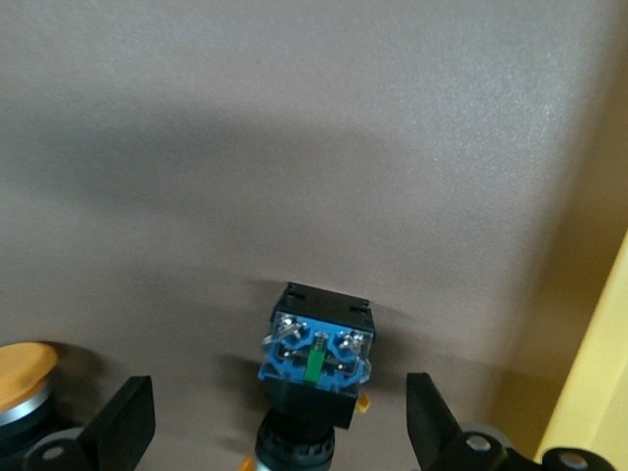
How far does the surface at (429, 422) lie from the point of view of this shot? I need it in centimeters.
12 centimeters

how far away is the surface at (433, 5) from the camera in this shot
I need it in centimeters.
14 centimeters

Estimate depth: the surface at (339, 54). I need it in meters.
0.15 meters

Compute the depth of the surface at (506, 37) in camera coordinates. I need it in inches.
6 inches

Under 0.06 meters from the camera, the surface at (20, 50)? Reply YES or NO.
NO

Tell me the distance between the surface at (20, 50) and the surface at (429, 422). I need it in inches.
7 inches

